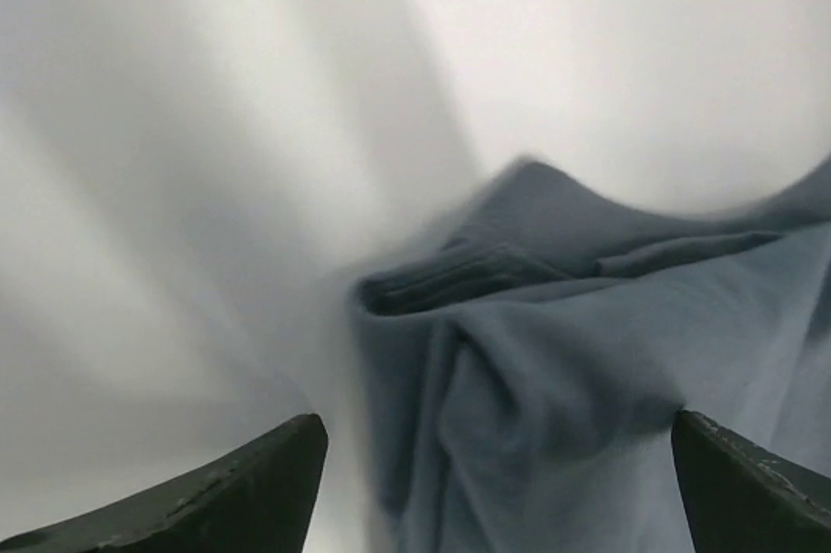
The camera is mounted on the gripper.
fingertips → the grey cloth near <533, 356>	2.8 cm
